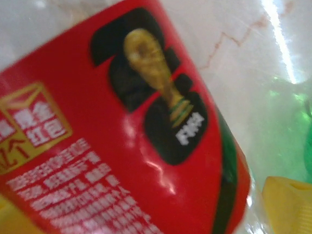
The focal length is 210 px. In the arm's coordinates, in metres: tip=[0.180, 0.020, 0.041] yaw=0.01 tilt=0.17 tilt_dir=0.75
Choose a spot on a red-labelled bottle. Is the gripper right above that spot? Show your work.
Red-labelled bottle: pixel (121, 142)
Going straight down, the gripper lands at: (156, 155)
Error right in the picture ≈ -0.014 m
Error up in the picture ≈ 0.041 m
Picture right, in the arm's axes = (cos(yaw), sin(yaw)) = (cos(0.01), sin(0.01)) = (1.000, 0.010)
Picture up, in the arm's axes = (-sin(yaw), cos(yaw)) = (-0.010, 1.000)
Move = error right * picture right + error up * picture up = -0.014 * (1.000, 0.010) + 0.041 * (-0.010, 1.000) = (-0.014, 0.041) m
New position = tip + move = (0.180, 0.020) + (-0.014, 0.041) = (0.166, 0.061) m
Distance to move = sqrt((-0.014)^2 + 0.041^2) = 0.043 m
Lined up (within 0.02 m)? 0.043 >= 0.02, so no
